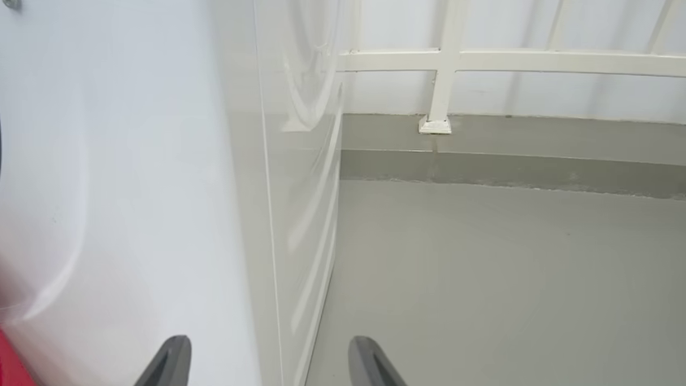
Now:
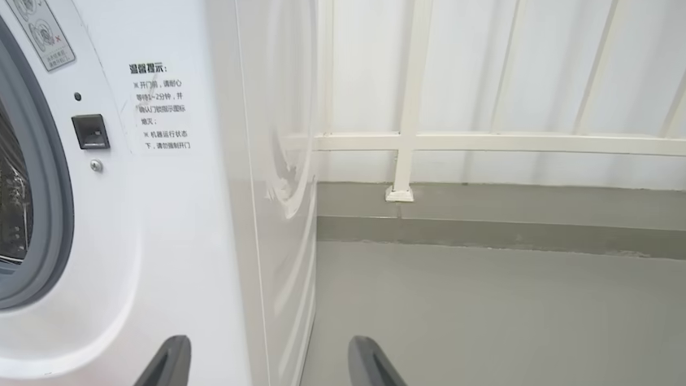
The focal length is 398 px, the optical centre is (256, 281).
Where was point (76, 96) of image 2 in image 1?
out of view
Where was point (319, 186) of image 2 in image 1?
[343, 116]
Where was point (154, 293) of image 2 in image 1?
[114, 212]
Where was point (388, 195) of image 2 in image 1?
[423, 126]
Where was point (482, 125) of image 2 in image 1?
[537, 43]
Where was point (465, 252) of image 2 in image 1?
[507, 194]
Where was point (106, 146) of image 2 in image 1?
out of view
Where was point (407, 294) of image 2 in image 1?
[440, 239]
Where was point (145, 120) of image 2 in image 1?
out of view
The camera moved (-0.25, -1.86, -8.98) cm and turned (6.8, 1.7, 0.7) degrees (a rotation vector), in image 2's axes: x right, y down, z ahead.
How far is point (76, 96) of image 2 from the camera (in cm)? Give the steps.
Match in image 1: out of view, so can't triangulate
Depth by eye: about 23.4 cm
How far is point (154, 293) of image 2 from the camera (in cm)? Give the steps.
Match in image 1: (114, 212)
Lens distortion: small
Corrected for the turn = (114, 212) rotated by (-6.8, -1.7, -0.7) degrees = (102, 261)
Parallax in x = 102 - 154 = -52 px
Pixels from centre = 102 - 256 = -154 px
Depth = (focal length * move right - pixels from centre * move ahead) / parallax = (398 * (-0.25) - (-154) * (-8.98)) / (-52) = (-99.5 - 1382.92) / (-52) = -1482.42 / (-52) = 28.5 cm
